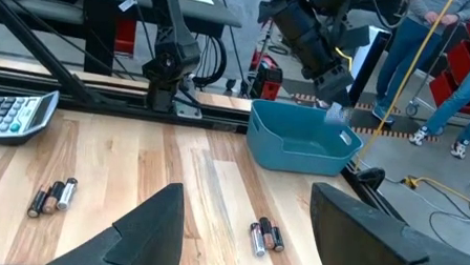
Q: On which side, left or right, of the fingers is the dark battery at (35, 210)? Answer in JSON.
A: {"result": "left"}
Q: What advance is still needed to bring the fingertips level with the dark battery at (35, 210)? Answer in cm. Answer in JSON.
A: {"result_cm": 25.0}
